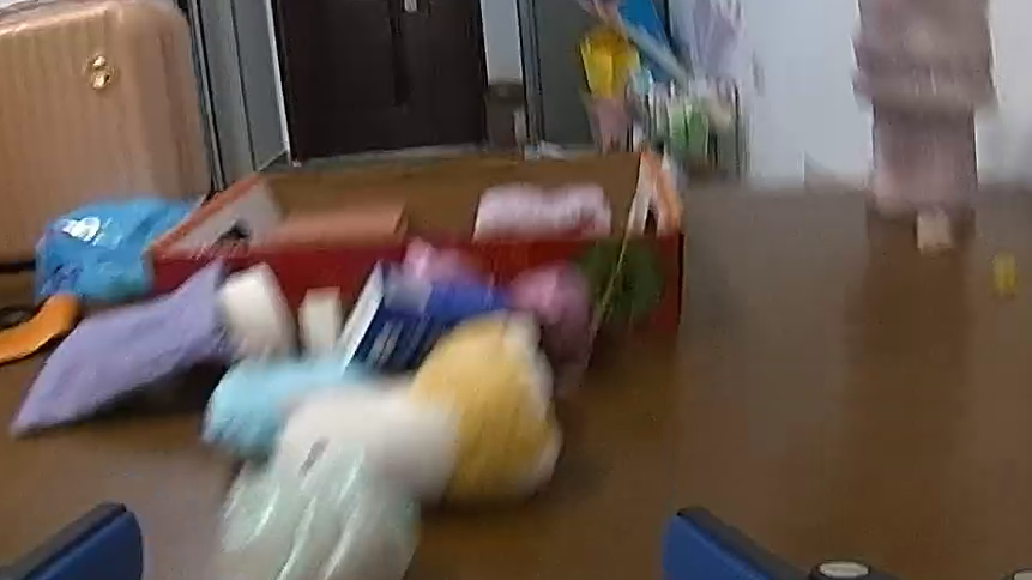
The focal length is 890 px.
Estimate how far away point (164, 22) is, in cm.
77.9
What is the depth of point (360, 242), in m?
0.514
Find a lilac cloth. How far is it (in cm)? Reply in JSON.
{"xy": [113, 354], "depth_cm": 48.4}
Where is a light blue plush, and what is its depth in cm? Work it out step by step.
Position in the image: (253, 403)
Opposite edges: (210, 442), (318, 359)
Span in the image = √((318 − 210)² + (442 − 359)²) = 136 px
Actual span ≈ 6.8 cm
Distance = focal length × actual span ÷ span in the image = 890 × 6.8 ÷ 136 = 44.5 cm
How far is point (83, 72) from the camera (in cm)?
73.7
